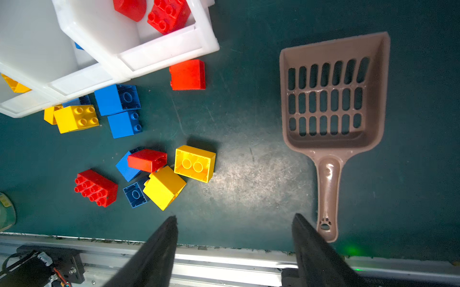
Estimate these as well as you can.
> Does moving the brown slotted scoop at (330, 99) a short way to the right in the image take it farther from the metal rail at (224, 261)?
Yes.
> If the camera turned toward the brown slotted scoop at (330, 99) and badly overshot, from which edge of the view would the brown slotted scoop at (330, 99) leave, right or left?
Left.
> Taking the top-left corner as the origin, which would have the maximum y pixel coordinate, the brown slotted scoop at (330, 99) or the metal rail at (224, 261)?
The metal rail.
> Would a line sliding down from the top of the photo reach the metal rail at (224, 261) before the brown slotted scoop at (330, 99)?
No.
